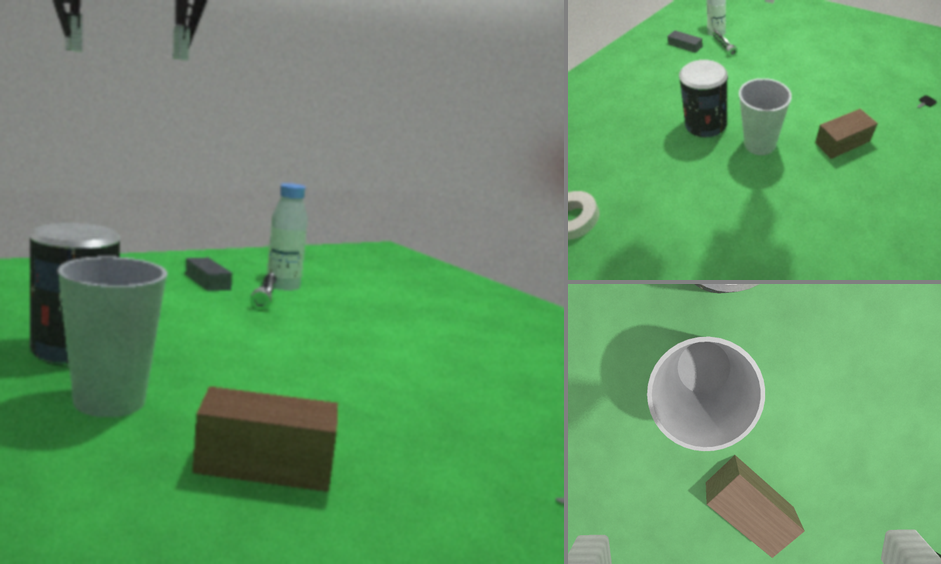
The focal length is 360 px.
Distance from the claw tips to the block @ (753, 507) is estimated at 24.9 centimetres.
